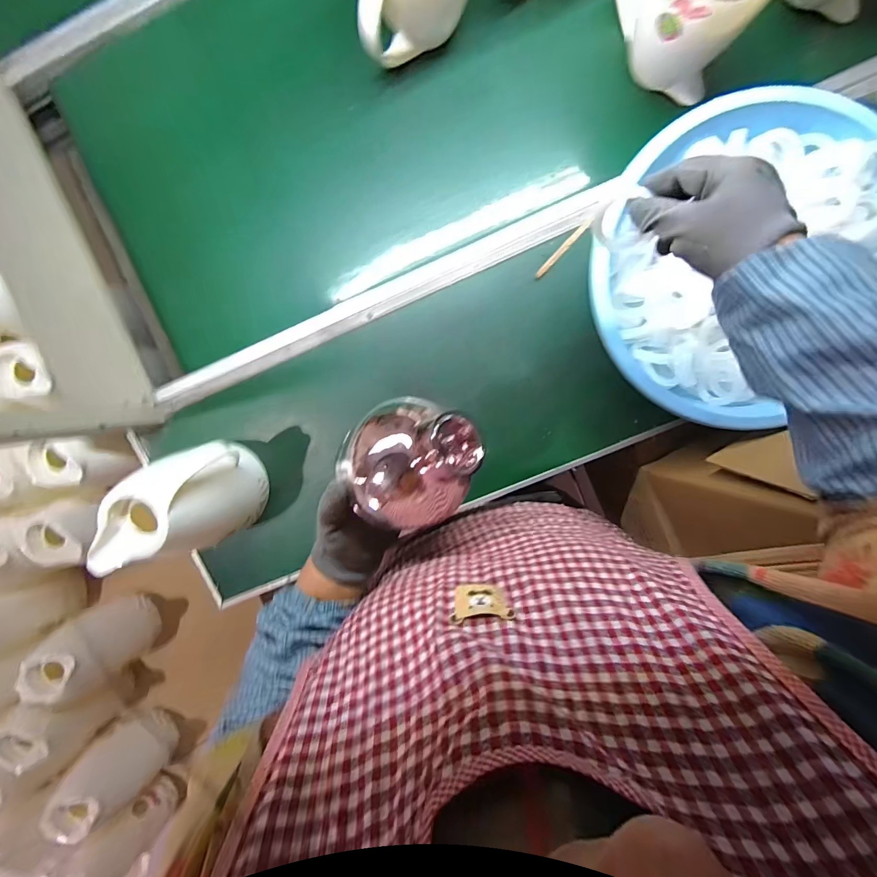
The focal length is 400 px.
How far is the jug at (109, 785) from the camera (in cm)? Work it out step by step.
Opposite edges: (169, 713), (45, 838)
True size ≈ 36.0 cm
Size in the image = √((169 - 45)² + (838 - 713)²) = 176 px
Distance from the camera = focal length × true size / size in the image = 400 × 36.0 / 176 = 81.8 cm
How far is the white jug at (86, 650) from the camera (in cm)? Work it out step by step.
Opposite edges: (17, 698), (157, 606)
True size ≈ 33.5 cm
Size in the image = √((157 - 17)² + (698 - 606)²) = 168 px
Distance from the camera = focal length × true size / size in the image = 400 × 33.5 / 168 = 79.8 cm
